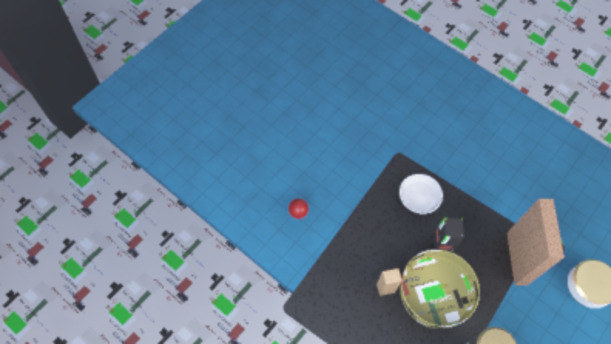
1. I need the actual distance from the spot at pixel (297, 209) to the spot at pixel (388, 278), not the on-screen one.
0.221 m
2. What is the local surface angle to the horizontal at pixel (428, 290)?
0°
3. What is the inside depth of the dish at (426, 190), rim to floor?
0.016 m
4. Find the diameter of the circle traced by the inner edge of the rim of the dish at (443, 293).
0.137 m
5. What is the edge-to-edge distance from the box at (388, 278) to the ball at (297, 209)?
0.185 m
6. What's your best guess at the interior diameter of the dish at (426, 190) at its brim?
0.081 m
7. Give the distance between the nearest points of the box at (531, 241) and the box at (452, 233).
0.113 m
